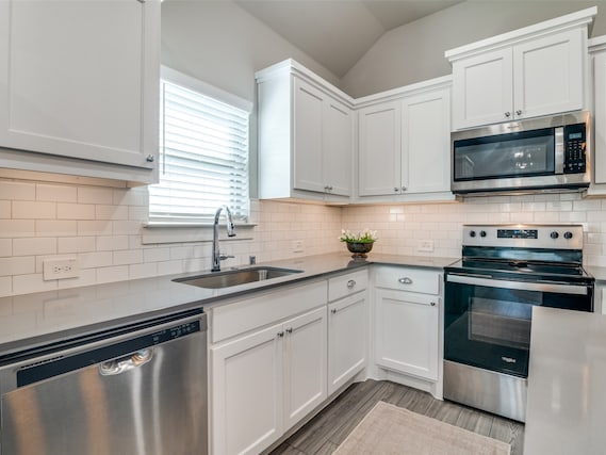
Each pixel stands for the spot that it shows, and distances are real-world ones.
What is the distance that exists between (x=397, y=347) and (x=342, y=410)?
25.0 inches

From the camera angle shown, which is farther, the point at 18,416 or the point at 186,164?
the point at 186,164

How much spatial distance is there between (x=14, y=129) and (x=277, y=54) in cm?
209

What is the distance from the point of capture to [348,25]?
294 centimetres

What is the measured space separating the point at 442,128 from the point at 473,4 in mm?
1136

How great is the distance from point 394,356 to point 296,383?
1.00 m

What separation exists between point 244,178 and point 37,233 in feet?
4.26

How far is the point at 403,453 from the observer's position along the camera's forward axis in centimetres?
179

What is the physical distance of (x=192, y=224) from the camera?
6.66 ft

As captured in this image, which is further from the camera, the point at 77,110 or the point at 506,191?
the point at 506,191

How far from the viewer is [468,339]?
222 centimetres

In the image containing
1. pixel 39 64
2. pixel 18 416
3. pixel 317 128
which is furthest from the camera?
pixel 317 128

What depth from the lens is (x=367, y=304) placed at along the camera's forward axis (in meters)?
2.59

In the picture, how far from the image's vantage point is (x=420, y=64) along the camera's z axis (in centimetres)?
302

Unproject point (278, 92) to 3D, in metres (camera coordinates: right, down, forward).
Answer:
(-0.18, -0.99, 2.41)

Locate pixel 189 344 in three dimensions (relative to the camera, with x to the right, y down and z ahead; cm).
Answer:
(-45, 46, 131)

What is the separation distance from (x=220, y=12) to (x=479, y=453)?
3129 millimetres

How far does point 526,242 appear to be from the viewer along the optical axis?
2398 millimetres

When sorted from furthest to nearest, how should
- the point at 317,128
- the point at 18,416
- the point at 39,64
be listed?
the point at 317,128
the point at 39,64
the point at 18,416

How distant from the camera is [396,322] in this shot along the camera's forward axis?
99.1 inches

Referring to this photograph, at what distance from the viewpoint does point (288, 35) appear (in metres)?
2.76

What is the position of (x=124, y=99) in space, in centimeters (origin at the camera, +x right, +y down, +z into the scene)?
(-75, -54, 139)

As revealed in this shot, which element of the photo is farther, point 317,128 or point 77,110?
point 317,128
